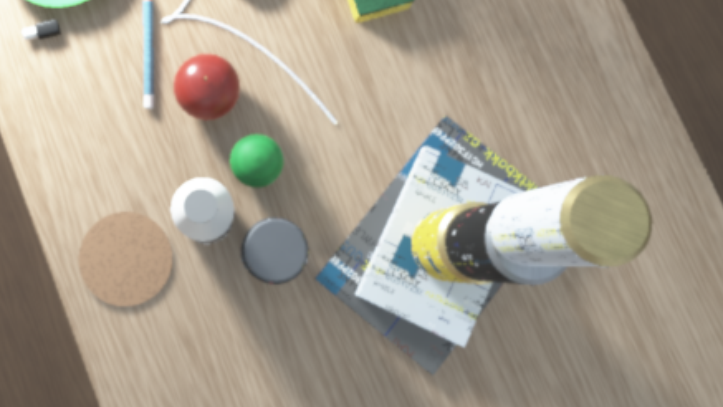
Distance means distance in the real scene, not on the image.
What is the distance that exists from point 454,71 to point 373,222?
0.194 m

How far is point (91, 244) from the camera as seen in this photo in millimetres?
815

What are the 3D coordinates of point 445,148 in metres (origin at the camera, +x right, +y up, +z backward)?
(0.089, 0.061, -0.875)

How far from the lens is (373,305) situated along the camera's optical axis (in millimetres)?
850

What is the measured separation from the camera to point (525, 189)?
2.904 ft

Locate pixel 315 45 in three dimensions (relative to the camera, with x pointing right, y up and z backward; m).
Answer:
(-0.051, 0.176, -0.875)

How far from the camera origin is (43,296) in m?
1.683

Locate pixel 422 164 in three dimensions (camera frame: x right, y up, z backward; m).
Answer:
(0.062, 0.041, -0.848)

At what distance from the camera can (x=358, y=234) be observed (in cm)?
85.3

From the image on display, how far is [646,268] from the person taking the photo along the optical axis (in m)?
0.913

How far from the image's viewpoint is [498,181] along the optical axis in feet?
2.821

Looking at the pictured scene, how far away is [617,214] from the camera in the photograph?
48.6 centimetres

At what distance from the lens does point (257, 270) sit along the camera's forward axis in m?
0.709
